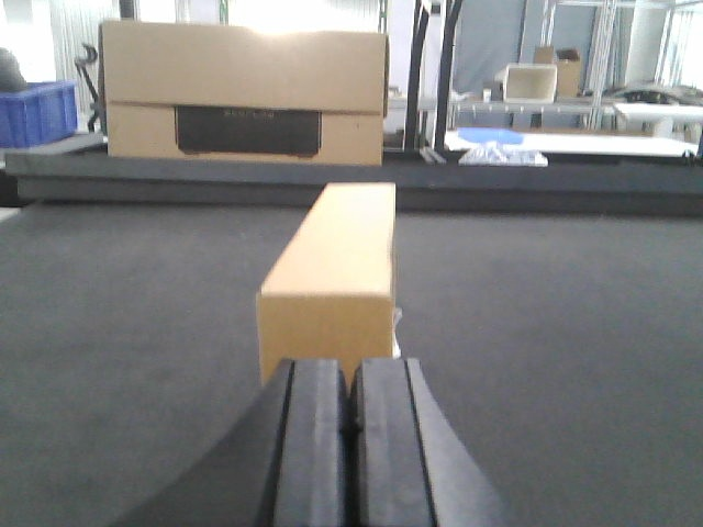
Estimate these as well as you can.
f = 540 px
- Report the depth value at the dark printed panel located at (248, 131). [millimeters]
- 929 mm
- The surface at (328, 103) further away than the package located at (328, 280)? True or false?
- true
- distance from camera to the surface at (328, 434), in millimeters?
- 93 mm
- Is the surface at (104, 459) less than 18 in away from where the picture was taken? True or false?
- true
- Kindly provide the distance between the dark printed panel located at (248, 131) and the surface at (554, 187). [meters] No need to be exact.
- 0.54 m
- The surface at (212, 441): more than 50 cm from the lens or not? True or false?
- false
